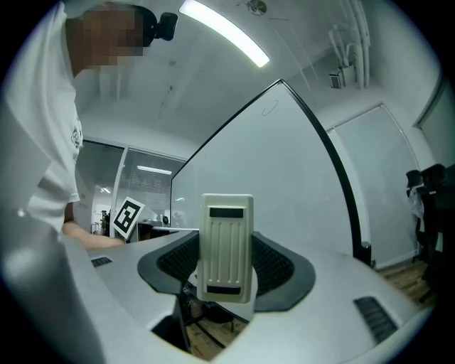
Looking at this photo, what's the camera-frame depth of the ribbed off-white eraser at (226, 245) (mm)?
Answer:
From where the picture was taken, the ribbed off-white eraser at (226, 245) is about 95 mm away.
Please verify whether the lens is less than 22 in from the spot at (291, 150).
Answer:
Yep
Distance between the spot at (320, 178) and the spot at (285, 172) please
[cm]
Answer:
A straight line from the spot at (320, 178) to the spot at (285, 172) would be 9.3 cm long.
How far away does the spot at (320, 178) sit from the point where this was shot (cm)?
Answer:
The estimated depth of the spot at (320, 178) from the camera is 20.8 cm.
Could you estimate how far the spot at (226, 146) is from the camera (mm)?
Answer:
In this image, the depth of the spot at (226, 146) is roughly 484 mm.
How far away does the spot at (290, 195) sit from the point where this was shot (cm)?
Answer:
The range from the camera to the spot at (290, 195) is 25.7 cm.
